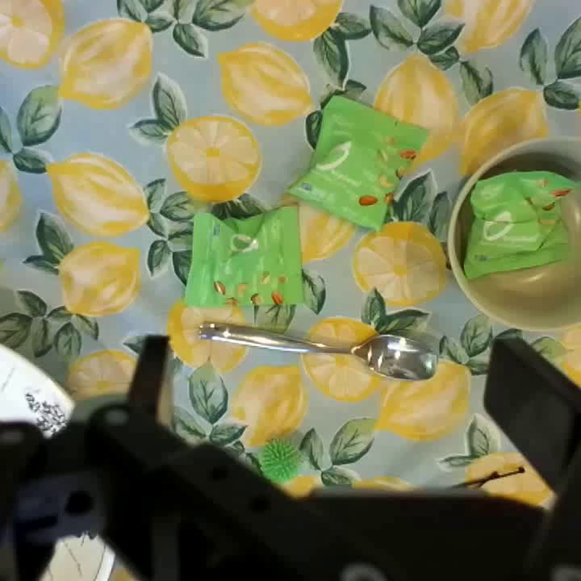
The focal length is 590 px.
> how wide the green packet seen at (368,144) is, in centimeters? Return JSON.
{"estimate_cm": 7.4}
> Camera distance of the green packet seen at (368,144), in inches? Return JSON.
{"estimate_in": 19.0}
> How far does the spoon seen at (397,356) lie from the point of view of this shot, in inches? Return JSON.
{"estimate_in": 20.4}
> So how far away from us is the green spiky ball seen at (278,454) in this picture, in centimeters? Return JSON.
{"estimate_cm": 55.2}
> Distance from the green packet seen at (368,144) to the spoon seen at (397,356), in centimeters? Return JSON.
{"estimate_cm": 18.4}
